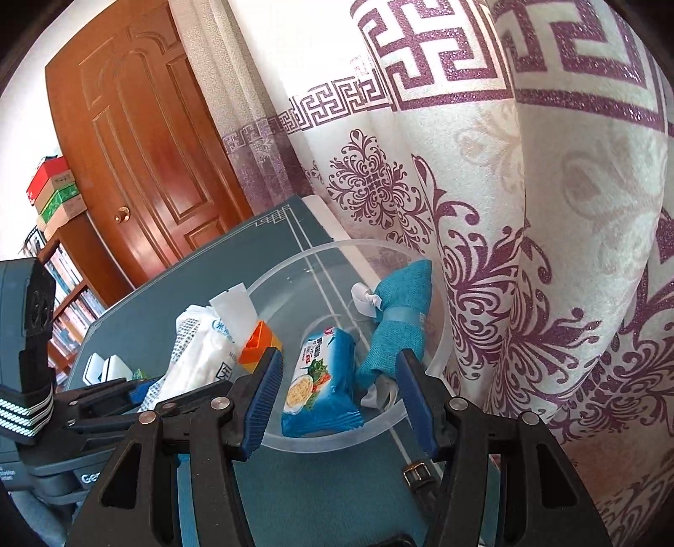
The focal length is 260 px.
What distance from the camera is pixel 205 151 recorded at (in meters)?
0.83

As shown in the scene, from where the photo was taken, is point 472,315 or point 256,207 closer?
point 472,315

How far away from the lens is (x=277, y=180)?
0.56 metres

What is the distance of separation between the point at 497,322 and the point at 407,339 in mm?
76

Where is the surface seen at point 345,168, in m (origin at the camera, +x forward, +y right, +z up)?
(0.304, 0.009, 0.147)

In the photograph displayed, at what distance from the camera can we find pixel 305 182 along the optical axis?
57.0 cm

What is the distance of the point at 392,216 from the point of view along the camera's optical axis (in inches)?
14.17

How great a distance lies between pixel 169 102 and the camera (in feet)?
2.17

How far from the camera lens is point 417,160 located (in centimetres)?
9.2

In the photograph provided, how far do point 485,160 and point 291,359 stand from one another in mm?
222

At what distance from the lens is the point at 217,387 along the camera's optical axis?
0.13 meters

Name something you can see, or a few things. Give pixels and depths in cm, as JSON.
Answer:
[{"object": "pouch", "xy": [202, 348], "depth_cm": 15.1}, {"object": "orange toy block", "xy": [257, 347], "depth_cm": 20.7}]

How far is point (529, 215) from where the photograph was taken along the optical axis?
0.181 feet

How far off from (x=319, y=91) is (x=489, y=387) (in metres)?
0.33

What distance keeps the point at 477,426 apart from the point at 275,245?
411mm

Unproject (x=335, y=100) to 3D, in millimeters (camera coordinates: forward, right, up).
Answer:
(246, -4, 214)

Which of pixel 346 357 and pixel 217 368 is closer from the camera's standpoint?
pixel 217 368

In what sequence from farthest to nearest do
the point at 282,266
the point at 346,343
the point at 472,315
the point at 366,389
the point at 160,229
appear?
the point at 160,229, the point at 282,266, the point at 346,343, the point at 366,389, the point at 472,315
